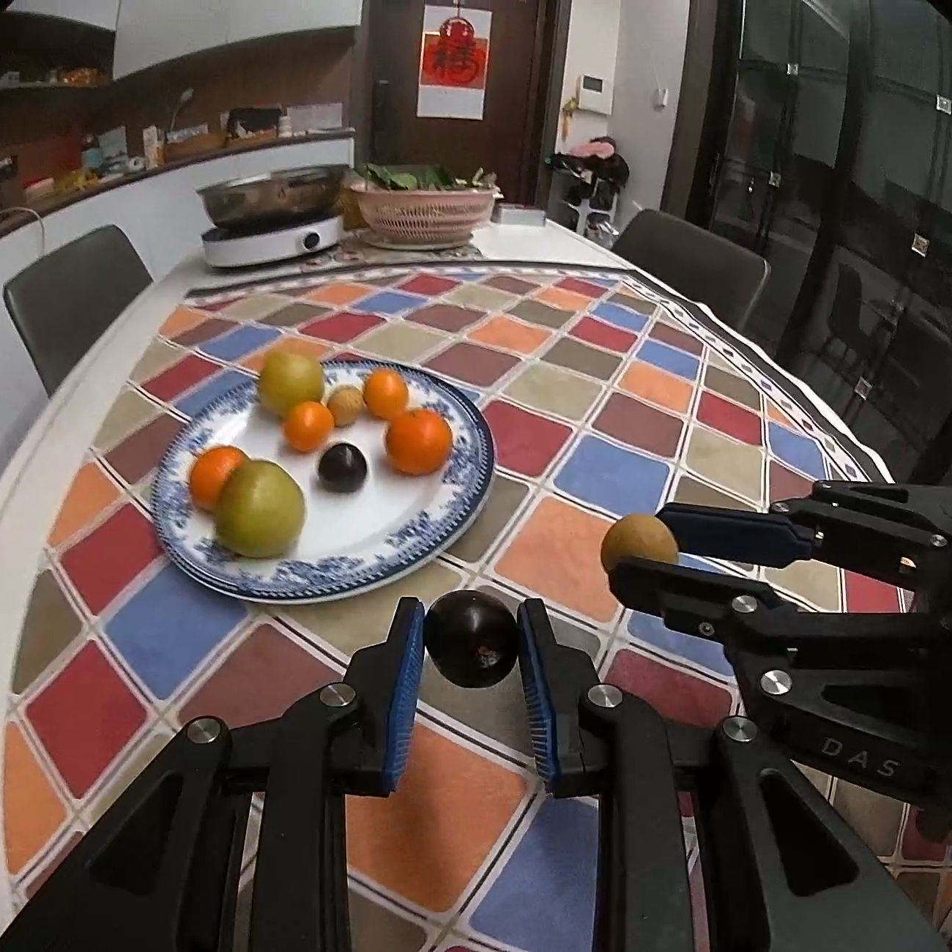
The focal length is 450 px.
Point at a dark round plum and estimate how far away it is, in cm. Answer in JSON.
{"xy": [473, 649], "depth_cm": 11.0}
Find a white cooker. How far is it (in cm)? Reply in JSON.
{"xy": [274, 239], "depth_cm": 53.0}
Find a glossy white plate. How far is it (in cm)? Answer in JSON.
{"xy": [358, 550], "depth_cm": 21.6}
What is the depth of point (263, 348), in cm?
38.0
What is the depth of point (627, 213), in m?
1.677
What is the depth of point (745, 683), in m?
0.083
